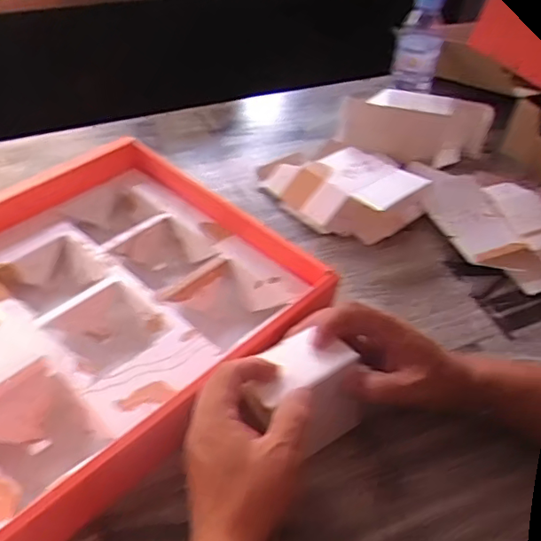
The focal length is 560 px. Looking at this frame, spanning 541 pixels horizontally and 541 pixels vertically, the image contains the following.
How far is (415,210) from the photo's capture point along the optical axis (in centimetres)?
66.1

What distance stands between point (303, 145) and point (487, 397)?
18.57 inches

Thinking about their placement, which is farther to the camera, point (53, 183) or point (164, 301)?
point (53, 183)

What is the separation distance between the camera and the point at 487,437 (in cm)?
48.8

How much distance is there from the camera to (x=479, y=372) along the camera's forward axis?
0.461 m

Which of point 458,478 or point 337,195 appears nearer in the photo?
point 458,478

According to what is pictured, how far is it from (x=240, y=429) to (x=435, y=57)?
66.9cm

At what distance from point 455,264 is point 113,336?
37.8 cm

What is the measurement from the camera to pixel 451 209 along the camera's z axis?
66.4 cm

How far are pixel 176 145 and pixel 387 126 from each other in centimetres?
29.8

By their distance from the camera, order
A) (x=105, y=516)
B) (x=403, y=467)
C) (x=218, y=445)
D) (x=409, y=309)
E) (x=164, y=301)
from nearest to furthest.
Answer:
(x=218, y=445) < (x=105, y=516) < (x=403, y=467) < (x=164, y=301) < (x=409, y=309)

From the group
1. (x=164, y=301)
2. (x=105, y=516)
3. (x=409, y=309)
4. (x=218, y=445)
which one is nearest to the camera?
(x=218, y=445)

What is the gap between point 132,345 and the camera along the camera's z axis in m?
0.553

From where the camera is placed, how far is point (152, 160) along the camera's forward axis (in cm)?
66.5

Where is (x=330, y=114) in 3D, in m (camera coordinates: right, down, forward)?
(0.093, -0.241, 0.868)

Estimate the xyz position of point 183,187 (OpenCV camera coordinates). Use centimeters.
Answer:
(-10.1, -9.6, 64.6)

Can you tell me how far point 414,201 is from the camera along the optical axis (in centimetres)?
65.5

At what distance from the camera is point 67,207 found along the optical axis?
645mm

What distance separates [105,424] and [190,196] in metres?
0.291

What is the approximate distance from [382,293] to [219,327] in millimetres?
182

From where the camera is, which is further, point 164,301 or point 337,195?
point 337,195

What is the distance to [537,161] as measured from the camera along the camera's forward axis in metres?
0.843

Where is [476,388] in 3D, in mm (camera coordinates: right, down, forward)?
(167, 96, 453)
